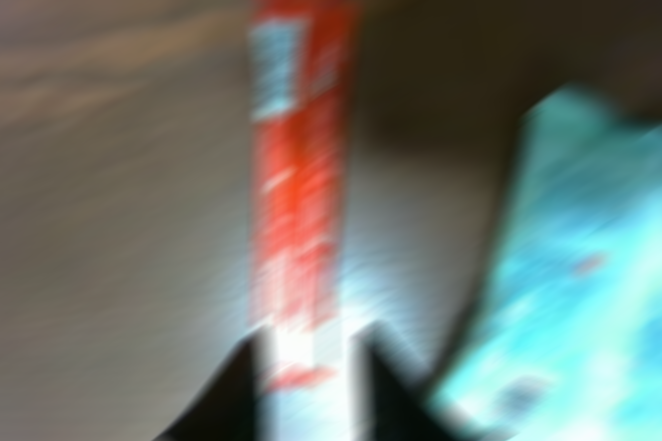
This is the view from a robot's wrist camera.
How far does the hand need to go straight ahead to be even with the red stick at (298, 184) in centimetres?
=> 7.5 centimeters
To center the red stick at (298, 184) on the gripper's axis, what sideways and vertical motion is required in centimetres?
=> Left: 0.3 centimeters, up: 1.9 centimeters
